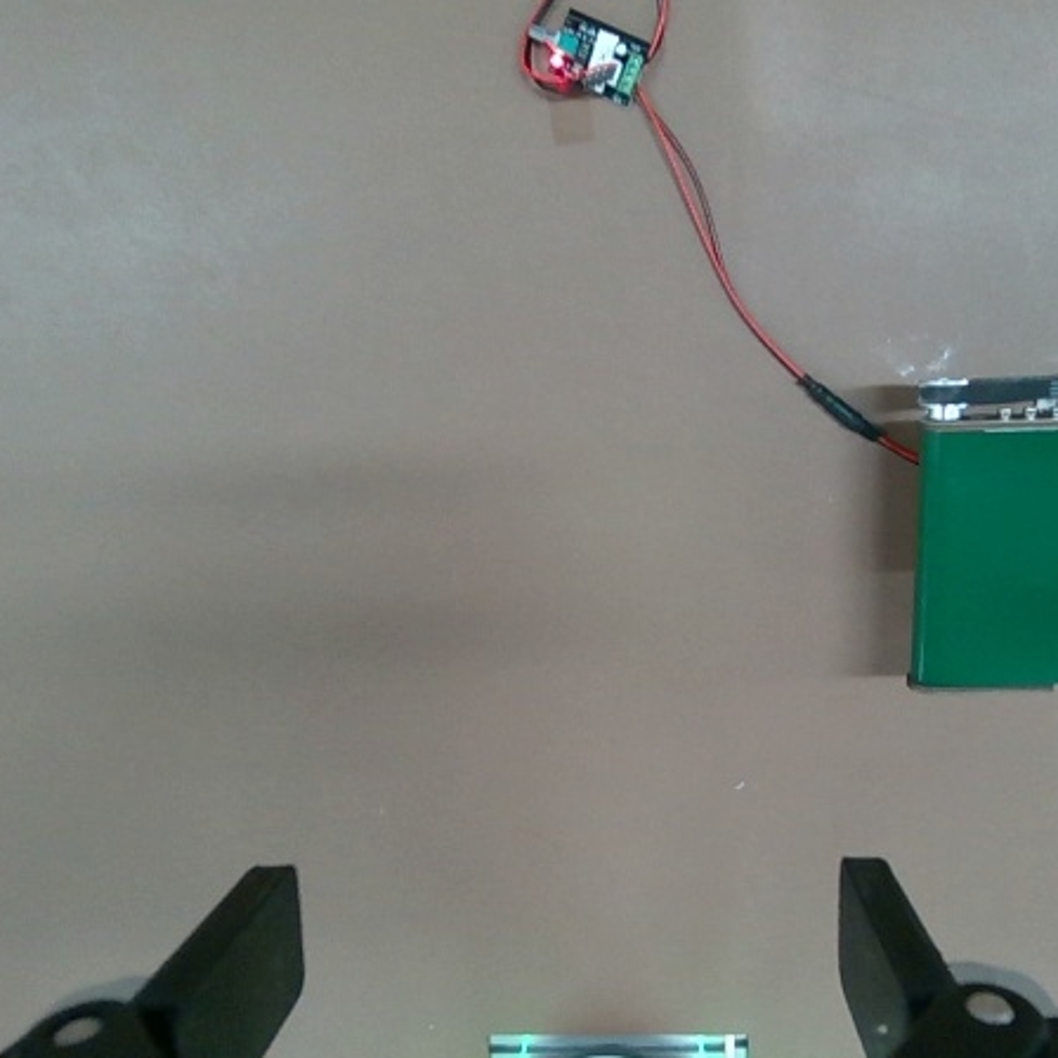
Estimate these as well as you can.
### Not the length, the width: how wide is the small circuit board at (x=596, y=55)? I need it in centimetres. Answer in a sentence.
In reality, the small circuit board at (x=596, y=55) is 3.4 centimetres wide.

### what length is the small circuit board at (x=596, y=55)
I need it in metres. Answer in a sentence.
In real life, the small circuit board at (x=596, y=55) is about 0.054 metres long.

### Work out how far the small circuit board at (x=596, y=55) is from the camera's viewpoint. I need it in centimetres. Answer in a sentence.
From the lens, the small circuit board at (x=596, y=55) is about 50.2 centimetres away.

